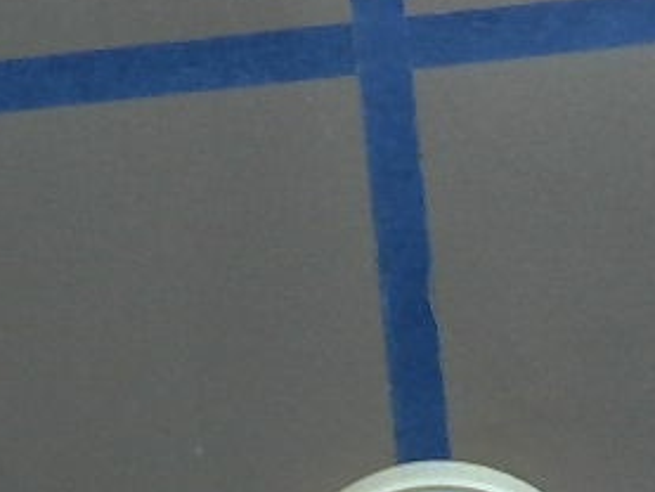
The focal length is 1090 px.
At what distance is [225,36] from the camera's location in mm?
201

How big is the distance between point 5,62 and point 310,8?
0.059 meters

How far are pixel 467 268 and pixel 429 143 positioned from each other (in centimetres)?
2.4

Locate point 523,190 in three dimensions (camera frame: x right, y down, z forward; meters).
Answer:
(0.035, -0.010, 0.197)

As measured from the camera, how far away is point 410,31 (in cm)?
19.9

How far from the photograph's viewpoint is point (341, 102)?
19.9 cm

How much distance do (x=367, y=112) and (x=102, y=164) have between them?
0.050m

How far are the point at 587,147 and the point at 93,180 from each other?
0.091 metres

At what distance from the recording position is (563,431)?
19.6 centimetres

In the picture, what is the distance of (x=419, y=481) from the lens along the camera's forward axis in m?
0.183

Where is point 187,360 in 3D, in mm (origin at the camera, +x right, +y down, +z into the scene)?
(-25, 21, 201)

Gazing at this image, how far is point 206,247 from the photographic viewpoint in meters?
0.201

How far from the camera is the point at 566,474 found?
196 millimetres

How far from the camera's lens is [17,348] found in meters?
0.204

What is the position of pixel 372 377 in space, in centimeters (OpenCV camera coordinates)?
(0.8, 2.3, 19.8)

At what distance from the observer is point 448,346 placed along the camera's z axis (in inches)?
7.78

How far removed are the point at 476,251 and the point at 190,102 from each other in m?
0.059

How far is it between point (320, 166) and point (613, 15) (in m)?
0.060
